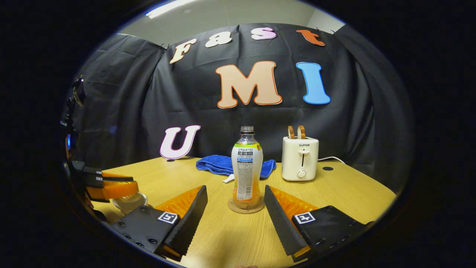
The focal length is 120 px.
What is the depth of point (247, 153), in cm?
22.3
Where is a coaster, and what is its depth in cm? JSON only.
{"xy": [240, 210], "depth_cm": 24.1}
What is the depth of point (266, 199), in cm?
12.8
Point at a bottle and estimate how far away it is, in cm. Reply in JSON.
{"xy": [247, 152], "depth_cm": 22.4}
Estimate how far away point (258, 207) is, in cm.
25.1
